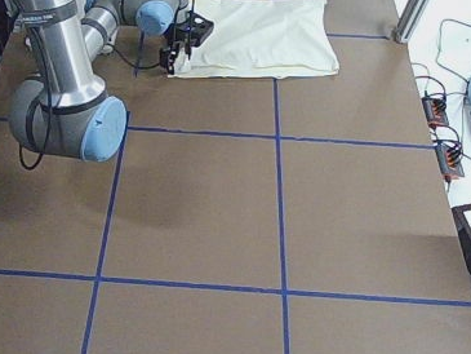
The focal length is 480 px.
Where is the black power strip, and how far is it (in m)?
(449, 154), 1.282 m
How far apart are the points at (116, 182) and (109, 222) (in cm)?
10.7
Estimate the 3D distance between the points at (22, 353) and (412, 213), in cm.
90.0
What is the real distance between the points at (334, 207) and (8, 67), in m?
0.968
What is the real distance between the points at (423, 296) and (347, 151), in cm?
37.9
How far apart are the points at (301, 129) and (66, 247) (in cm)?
65.5
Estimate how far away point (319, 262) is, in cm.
104.2
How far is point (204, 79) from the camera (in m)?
1.348
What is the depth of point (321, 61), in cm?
138.0
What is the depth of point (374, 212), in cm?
111.2
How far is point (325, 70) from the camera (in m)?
1.362
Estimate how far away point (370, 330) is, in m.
0.961
